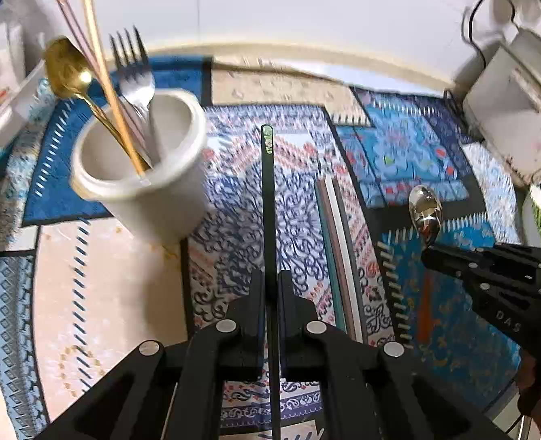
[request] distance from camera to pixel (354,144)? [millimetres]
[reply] Roughly 277 mm.
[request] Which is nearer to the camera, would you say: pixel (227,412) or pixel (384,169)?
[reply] Pixel (227,412), I think.
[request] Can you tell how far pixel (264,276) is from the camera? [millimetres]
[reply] Pixel (264,276) sits about 114 mm away.
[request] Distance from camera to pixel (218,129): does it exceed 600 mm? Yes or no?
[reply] no
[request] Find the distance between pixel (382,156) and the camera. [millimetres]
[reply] About 275 mm from the camera.
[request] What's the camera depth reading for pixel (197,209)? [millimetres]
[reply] It's about 188 mm away.
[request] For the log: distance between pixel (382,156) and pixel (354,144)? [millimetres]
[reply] That's roughly 37 mm.
